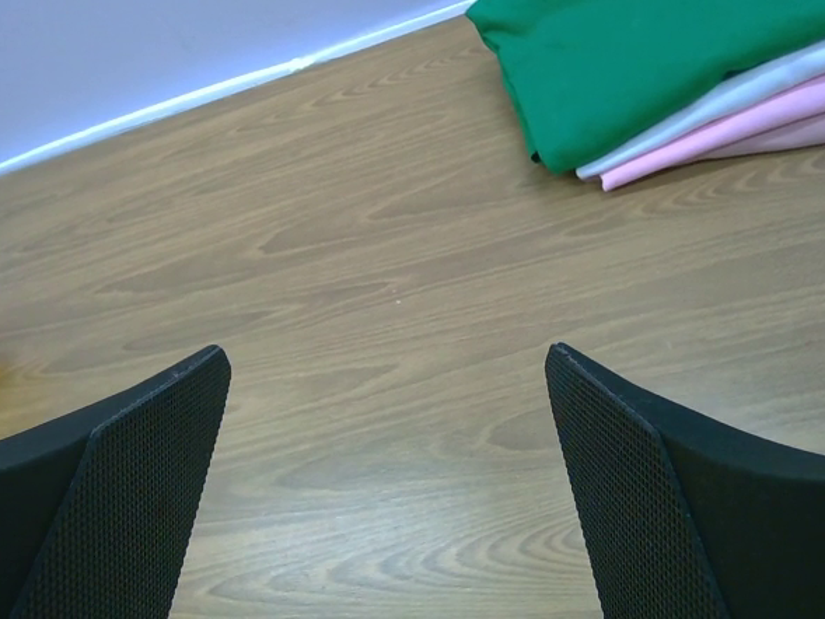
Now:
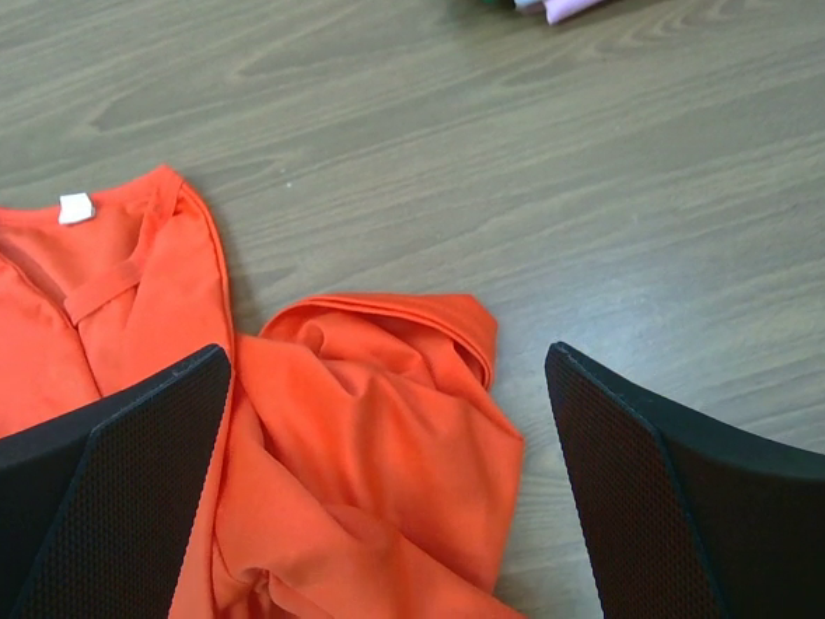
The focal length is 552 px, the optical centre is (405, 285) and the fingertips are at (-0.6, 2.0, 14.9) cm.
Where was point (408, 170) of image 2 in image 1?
[489, 296]
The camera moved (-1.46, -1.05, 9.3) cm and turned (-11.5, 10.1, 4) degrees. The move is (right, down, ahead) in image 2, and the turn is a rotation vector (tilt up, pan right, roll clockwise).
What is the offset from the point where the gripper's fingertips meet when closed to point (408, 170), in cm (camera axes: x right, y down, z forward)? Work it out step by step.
Match in image 1: (489, 296)
Lens distortion: small
Without the rotation = (489, 296) rotated by (11.5, -10.1, -4) degrees = (388, 182)
Disparity in x = 388 - 408 = -20 px
Pixels from centre = 388 - 405 = -17 px
Depth = (focal length * move right - pixels from centre * move ahead) / disparity = (552 * (-1.46) - (-17) * 9.3) / (-20) = (-805.92 - (-158.1)) / (-20) = -647.82 / (-20) = 32.4 cm
Right of the camera = (x - centre x) * depth / focal length = (408 - 405) * 32.4 / 552 = 0.2 cm
Down from the camera = (y - centre y) * depth / focal length = (170 - 285) * 32.4 / 552 = -6.8 cm
From the fingertips = (right, down, depth) - fingertips = (0.2, -6.8, 32.4) - (-0.6, 2.0, 14.9) = (0.8, -8.8, 17.5) cm
If I closed now, would that point be between the fingertips? no
